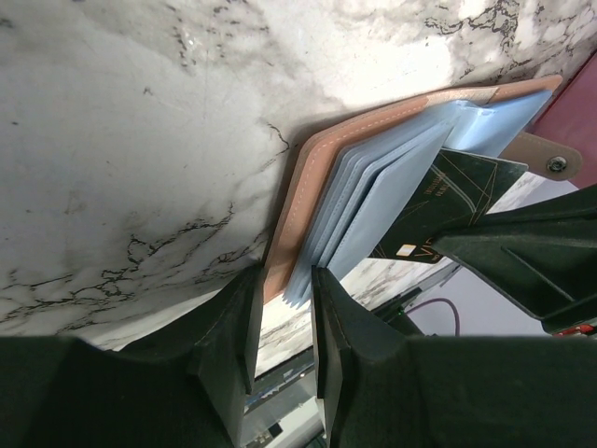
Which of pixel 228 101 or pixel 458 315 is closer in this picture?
pixel 228 101

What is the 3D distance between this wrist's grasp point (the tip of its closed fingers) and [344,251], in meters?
0.03

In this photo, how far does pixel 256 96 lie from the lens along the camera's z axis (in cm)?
8.2

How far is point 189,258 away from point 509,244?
0.17 metres

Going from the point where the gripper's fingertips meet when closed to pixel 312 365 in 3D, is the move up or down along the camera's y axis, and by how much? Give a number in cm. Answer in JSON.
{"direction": "down", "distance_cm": 16.5}

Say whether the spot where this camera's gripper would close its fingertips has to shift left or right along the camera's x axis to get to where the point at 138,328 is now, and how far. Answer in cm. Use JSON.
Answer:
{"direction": "left", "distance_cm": 5.0}

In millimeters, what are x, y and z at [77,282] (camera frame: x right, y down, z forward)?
(-56, 13, 90)

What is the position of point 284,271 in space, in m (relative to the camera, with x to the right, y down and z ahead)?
(-0.007, 0.018, 0.159)

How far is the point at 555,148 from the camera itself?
0.21m

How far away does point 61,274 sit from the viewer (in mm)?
85

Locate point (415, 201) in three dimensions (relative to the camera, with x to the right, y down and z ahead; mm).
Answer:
(57, -14, 182)

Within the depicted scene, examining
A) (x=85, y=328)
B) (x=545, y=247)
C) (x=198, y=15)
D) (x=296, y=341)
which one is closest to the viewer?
(x=198, y=15)

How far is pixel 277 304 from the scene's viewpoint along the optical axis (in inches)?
8.17

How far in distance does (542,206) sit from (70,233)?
0.706 ft

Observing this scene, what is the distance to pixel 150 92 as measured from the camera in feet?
0.21

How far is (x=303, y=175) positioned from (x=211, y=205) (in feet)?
0.09

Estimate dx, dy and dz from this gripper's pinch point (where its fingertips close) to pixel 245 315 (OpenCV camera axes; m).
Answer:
(-0.010, 0.007, -0.041)

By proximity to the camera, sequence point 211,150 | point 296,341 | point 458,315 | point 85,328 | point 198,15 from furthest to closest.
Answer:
point 458,315 → point 296,341 → point 85,328 → point 211,150 → point 198,15

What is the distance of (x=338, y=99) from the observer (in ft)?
0.33

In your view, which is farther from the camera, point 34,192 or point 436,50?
point 436,50

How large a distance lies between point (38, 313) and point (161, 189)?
4.5 cm

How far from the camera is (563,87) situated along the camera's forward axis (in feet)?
0.80

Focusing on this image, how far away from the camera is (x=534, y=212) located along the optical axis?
7.64 inches

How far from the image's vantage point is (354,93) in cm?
10.4

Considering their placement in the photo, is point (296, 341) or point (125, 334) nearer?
point (125, 334)

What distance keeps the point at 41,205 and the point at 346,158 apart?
7.9cm

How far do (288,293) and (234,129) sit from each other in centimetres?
10.0
